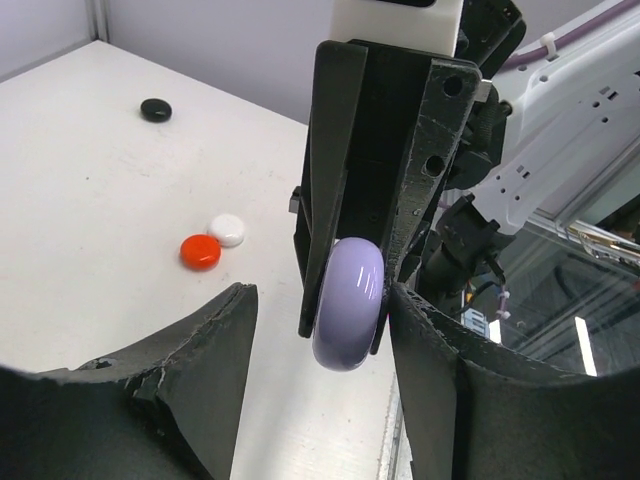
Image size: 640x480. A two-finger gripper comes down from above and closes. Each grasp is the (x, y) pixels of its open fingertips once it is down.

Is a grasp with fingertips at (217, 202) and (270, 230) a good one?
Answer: No

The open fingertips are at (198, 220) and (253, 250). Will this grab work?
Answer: Yes

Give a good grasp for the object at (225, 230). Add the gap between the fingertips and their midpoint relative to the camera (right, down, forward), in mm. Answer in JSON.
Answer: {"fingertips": [[201, 224], [210, 273]], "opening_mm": 81, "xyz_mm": [-147, 5, 503]}

